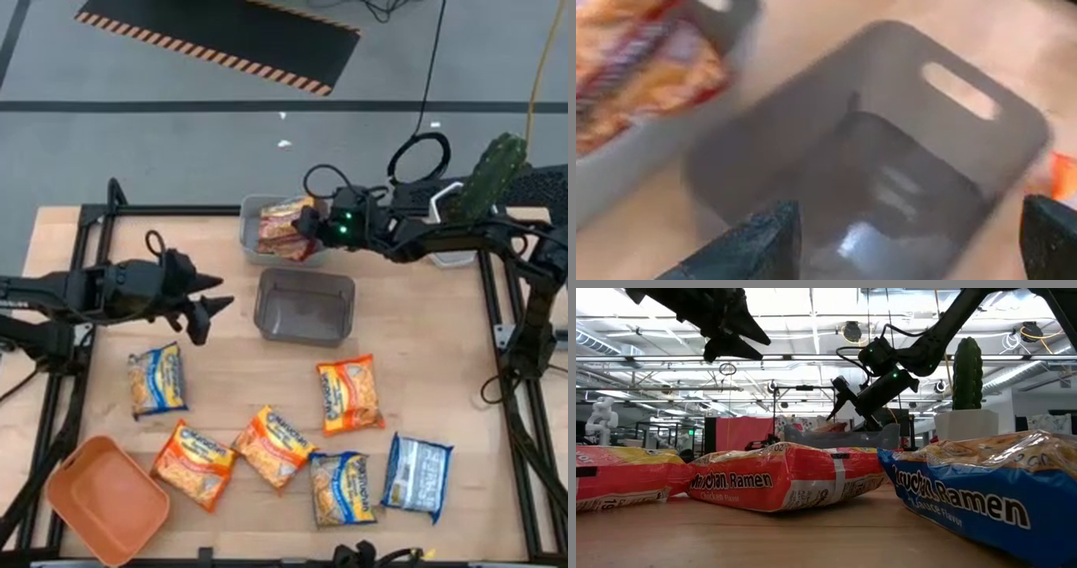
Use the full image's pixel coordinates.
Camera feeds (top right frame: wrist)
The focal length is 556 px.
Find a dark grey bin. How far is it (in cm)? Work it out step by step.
Location: (886, 202)
Opposite edges: (805, 69), (947, 273)
Size in the image = √((947 − 805)² + (273 − 69)²) = 249 px
True size ≈ 15.5 cm
Depth = focal length × true size ÷ size in the image = 556 × 15.5 ÷ 249 = 34.6 cm
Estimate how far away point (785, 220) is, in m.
0.09
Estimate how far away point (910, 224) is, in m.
0.37
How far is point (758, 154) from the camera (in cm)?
33.2
